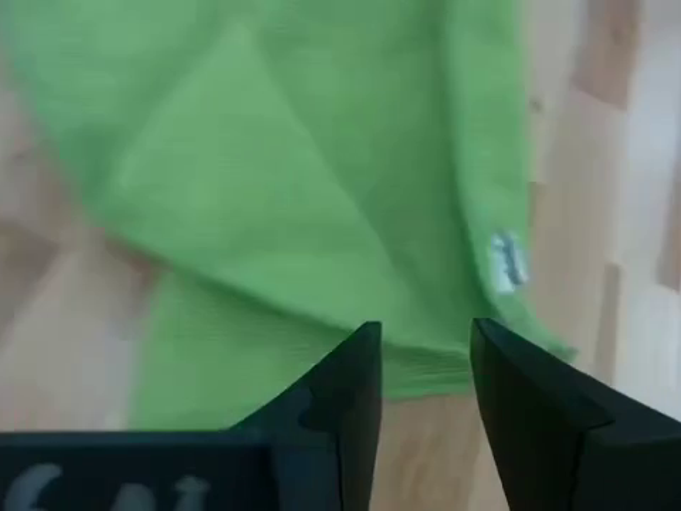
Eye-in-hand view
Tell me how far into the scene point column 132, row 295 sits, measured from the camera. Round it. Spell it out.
Seven inches.
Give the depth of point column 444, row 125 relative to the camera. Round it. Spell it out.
Nine inches.
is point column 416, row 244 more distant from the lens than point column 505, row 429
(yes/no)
Yes.
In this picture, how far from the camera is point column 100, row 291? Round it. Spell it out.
Seven inches.
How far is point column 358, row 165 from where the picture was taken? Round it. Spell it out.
Nine inches.
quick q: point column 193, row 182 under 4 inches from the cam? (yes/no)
No.
